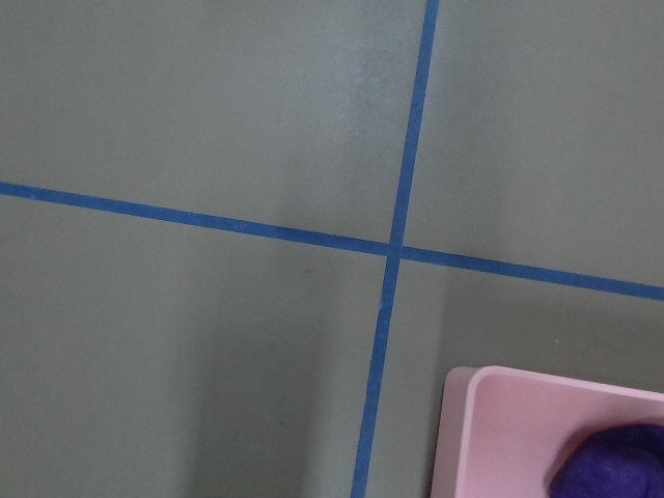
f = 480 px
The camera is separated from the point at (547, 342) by 36 cm.
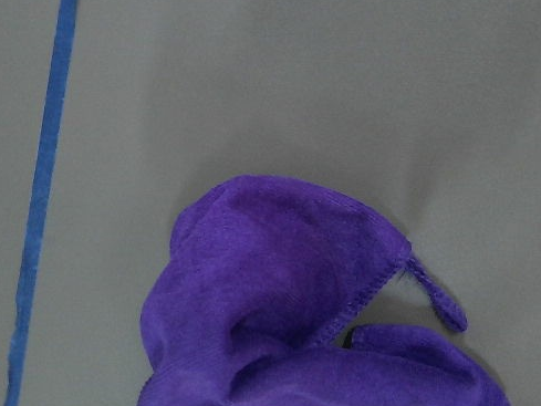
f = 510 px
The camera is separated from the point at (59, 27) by 24 cm.
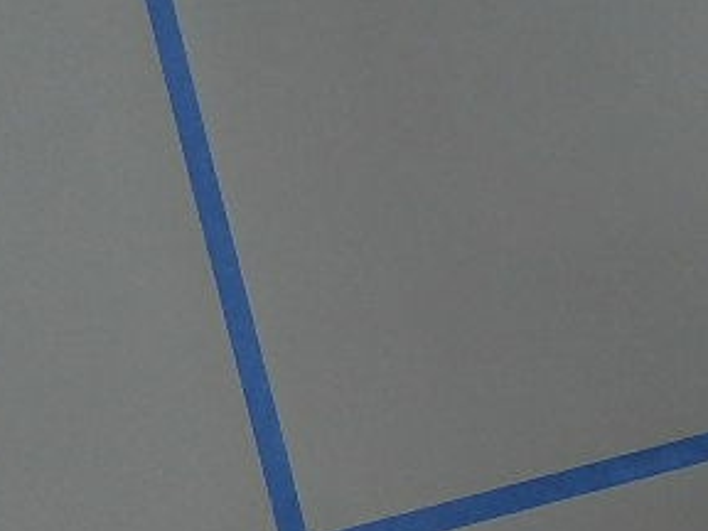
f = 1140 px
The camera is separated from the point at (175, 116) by 43 cm.
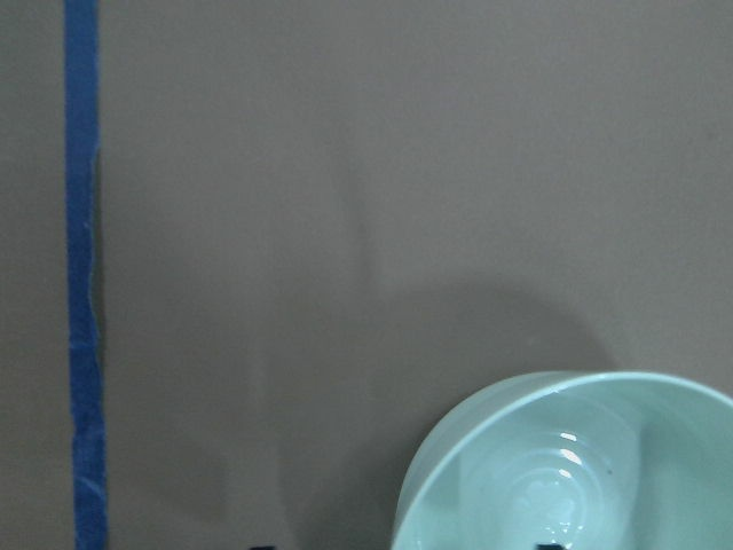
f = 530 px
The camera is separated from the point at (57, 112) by 16 cm.
